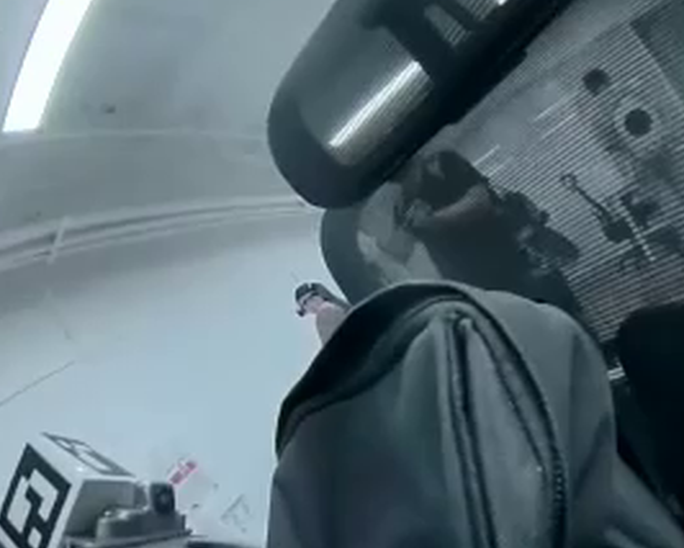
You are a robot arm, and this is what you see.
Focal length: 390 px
<question>Distance from camera to the spot at <628, 186>: does it exceed 0.1 m?</question>
<answer>yes</answer>
<question>dist the spot at <628, 186> to the spot at <243, 266>? Reply in plain English.</question>
<answer>The straight-line distance between the spot at <628, 186> and the spot at <243, 266> is 4.15 m.</answer>
<question>Who is nearer to the camera, the spot at <261, 387> or the spot at <258, 255>? Reply in plain English.</question>
<answer>In the comparison between the spot at <261, 387> and the spot at <258, 255>, the closer to the camera is the spot at <261, 387>.</answer>
<question>The spot at <333, 96> to the spot at <261, 387>, how far? Reply in plain English.</question>
<answer>The spot at <333, 96> and the spot at <261, 387> sit about 3.29 m from each other.</answer>
<question>Work out how far the spot at <667, 382> is from the camera's viewpoint. Reply in plain English.</question>
<answer>The distance between the camera and the spot at <667, 382> comes out to 0.21 m.</answer>
